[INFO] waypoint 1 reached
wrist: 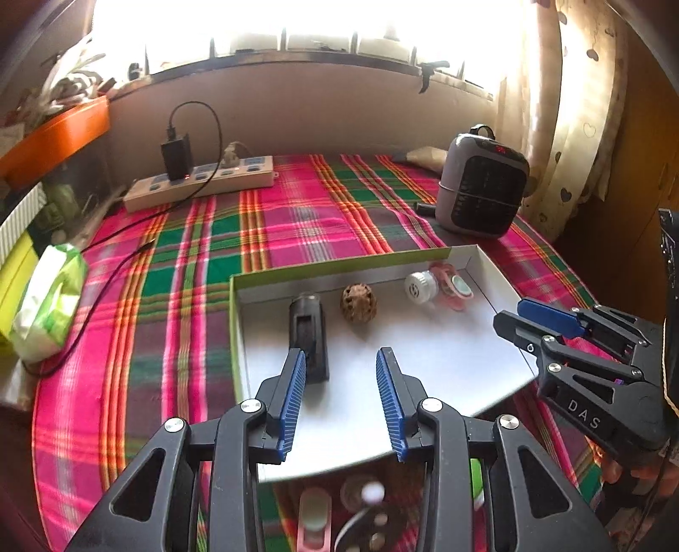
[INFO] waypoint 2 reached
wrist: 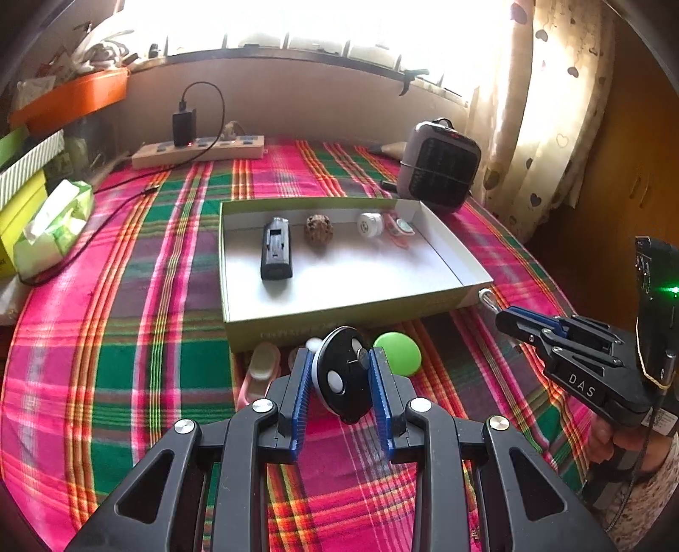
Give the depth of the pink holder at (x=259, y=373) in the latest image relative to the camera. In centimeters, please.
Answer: 14.1
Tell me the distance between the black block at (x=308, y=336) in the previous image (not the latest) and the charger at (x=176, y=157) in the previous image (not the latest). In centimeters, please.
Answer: 34.3
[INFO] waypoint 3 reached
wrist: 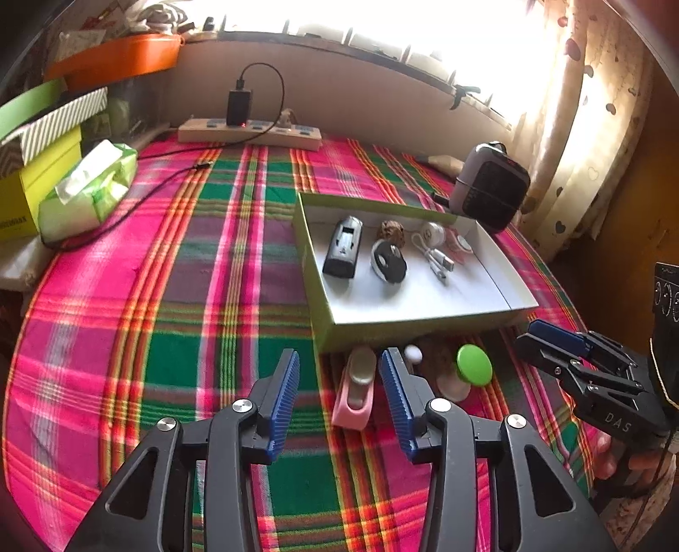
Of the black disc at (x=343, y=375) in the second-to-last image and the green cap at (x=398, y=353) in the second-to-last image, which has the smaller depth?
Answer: black disc
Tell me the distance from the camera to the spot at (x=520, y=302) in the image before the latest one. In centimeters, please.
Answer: 27.9
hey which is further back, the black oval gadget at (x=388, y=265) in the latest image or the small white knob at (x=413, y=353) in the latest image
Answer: black oval gadget
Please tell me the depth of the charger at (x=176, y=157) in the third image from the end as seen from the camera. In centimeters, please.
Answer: 30.0
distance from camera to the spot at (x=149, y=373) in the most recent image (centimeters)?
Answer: 12.5
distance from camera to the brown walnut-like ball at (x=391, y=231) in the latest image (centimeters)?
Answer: 24.7
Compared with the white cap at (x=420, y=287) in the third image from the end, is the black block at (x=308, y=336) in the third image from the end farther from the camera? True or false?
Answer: False.
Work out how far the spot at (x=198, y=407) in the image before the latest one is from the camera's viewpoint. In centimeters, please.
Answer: 13.6
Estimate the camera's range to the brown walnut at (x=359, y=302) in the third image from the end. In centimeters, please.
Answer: 19.6
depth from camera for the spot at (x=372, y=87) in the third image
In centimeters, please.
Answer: 45.8
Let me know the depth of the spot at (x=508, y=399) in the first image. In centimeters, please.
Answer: 17.2
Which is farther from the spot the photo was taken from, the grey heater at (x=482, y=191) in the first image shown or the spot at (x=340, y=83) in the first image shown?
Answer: spot at (x=340, y=83) in the first image shown
